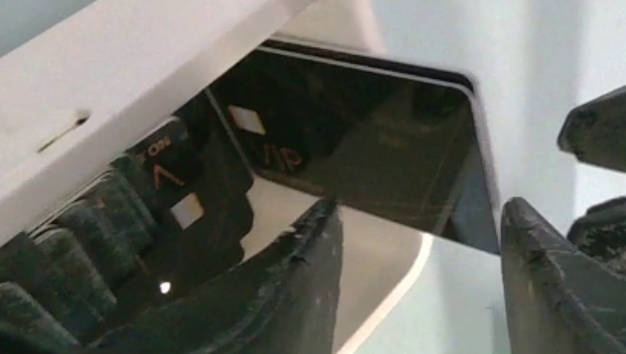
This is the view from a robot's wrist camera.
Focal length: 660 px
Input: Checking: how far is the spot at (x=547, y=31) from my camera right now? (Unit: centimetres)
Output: 31.5 centimetres
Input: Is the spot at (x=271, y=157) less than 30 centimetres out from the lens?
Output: yes
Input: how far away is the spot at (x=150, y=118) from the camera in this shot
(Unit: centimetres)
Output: 11.2 centimetres
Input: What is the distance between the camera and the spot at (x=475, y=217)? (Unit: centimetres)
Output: 15.2 centimetres
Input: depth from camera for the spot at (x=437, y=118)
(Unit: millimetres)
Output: 136 millimetres
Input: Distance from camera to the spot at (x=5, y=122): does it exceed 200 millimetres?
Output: no
